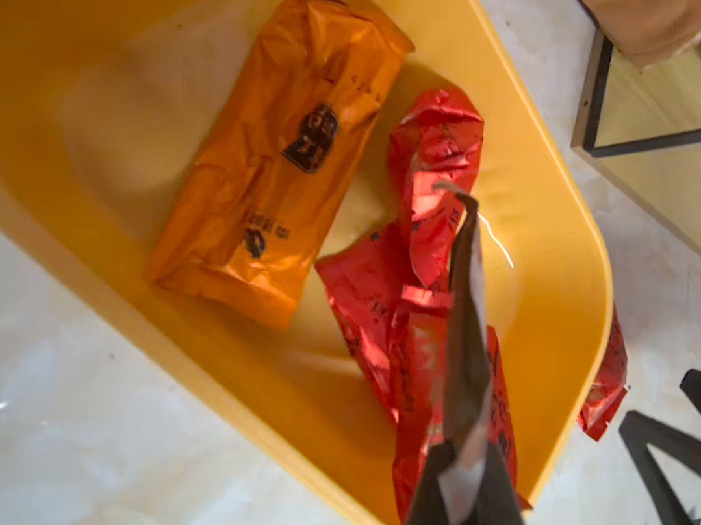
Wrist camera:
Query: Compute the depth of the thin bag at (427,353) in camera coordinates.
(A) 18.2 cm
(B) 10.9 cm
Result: (A)
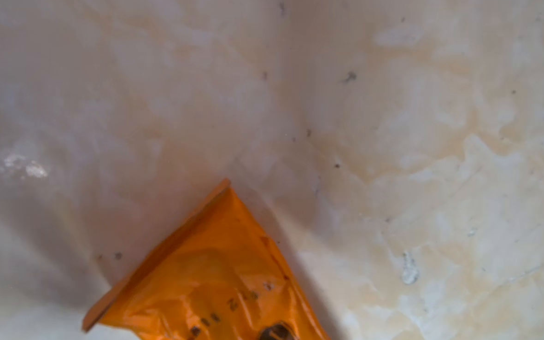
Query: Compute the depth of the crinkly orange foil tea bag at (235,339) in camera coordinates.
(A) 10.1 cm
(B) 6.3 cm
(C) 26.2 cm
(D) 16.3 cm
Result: (A)
